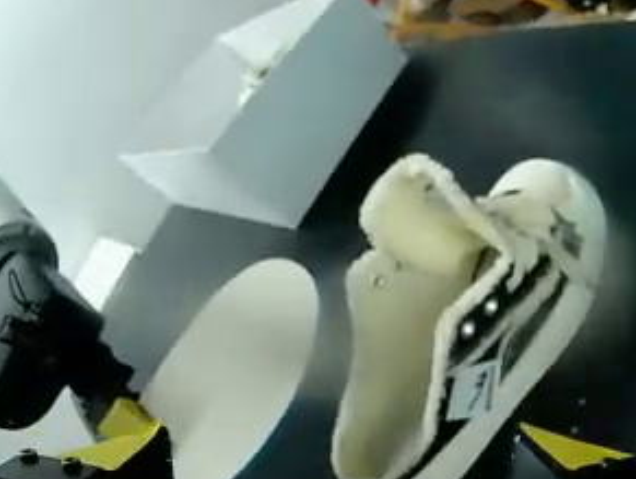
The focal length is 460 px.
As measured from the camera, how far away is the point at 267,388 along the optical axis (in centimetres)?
22.5

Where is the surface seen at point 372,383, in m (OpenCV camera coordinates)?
(0.033, 0.088, 0.271)

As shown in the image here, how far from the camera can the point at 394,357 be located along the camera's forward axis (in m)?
0.271

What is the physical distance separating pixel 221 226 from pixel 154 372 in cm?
22.3

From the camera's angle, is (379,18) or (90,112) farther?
(90,112)

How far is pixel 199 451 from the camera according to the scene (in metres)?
0.217

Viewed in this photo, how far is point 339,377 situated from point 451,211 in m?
0.173

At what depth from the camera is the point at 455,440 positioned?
23.9 centimetres

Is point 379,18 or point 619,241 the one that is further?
point 379,18

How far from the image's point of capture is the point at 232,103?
815mm

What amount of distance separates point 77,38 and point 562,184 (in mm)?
1658

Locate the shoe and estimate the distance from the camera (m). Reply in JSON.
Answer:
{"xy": [473, 311], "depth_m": 0.221}

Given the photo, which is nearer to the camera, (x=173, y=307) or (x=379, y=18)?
(x=379, y=18)

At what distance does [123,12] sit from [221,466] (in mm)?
1719

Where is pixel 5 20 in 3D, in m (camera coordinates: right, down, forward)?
(-1.077, -0.768, 1.188)

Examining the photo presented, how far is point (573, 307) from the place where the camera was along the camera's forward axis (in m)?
0.251

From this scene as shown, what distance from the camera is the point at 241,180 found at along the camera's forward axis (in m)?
0.473

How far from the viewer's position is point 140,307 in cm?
67.6

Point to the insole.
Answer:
[221, 377]
